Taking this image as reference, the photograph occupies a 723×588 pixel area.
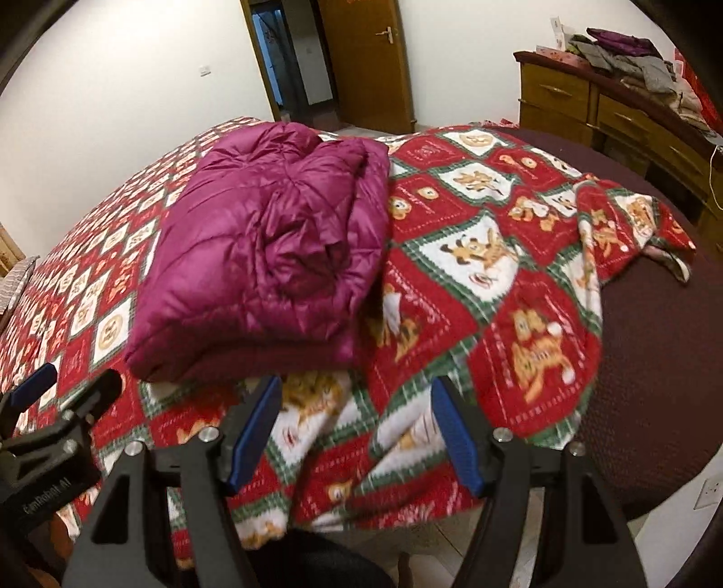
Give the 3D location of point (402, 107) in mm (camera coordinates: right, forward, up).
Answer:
(401, 1853, 1675)

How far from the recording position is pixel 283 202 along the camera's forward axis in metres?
0.19

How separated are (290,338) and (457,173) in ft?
0.83

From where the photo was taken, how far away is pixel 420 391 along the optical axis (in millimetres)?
145

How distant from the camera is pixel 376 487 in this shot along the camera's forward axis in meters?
0.14

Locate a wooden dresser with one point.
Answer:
[610,113]

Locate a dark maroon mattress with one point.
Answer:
(655,339)

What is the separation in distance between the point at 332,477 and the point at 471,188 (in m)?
0.29

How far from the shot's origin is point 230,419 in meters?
0.08

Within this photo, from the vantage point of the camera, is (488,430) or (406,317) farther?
(406,317)

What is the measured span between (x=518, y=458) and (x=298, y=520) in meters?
0.18

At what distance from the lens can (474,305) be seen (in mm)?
153

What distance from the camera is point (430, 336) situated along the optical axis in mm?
155

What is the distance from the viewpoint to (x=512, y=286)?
0.15 meters

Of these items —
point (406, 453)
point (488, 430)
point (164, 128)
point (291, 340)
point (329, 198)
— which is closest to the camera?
point (488, 430)

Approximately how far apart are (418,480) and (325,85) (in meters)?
4.64

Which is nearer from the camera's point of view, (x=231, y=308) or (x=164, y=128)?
(x=231, y=308)

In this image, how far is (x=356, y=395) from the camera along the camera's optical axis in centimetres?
19.6

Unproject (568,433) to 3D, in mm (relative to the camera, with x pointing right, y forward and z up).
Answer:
(111, 101, -65)
